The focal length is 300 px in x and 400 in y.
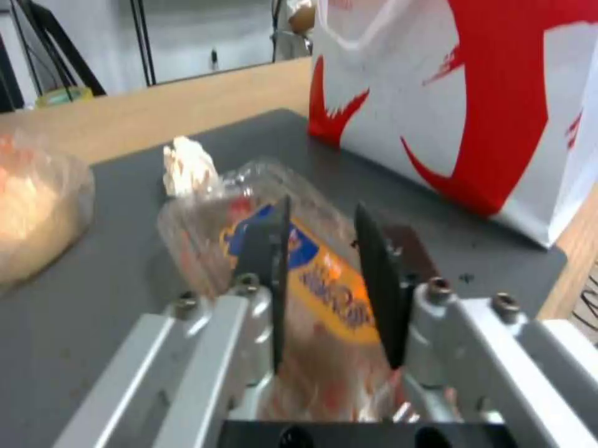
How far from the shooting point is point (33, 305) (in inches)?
7.90

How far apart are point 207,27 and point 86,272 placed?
10.095 ft

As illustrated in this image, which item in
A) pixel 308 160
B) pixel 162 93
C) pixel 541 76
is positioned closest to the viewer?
pixel 541 76

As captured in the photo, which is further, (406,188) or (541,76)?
(406,188)

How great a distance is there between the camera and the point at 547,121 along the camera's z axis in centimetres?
21.0

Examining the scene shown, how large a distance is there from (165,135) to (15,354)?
11.16 inches

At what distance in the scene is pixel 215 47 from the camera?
298.2cm

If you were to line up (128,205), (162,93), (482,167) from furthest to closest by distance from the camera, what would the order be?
(162,93), (128,205), (482,167)

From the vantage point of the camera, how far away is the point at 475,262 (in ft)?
0.770

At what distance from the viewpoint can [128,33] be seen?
2.450 meters

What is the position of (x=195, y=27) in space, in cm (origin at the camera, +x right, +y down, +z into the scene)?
(-95.1, -135.2, 279.0)

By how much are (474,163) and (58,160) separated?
0.322m

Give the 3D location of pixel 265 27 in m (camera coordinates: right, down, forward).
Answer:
(-0.351, -1.580, 3.266)

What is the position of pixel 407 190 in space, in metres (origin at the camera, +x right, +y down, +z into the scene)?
(0.112, -0.025, 0.311)

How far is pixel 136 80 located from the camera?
2593mm

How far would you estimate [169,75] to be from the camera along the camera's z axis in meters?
2.752

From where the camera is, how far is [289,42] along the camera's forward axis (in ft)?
6.863

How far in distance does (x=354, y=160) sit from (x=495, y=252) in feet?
0.551

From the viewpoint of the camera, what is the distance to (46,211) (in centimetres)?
21.4

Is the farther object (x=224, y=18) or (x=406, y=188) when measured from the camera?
(x=224, y=18)

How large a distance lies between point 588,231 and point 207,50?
10.389ft

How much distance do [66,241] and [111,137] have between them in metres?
0.220

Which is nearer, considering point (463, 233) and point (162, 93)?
point (463, 233)
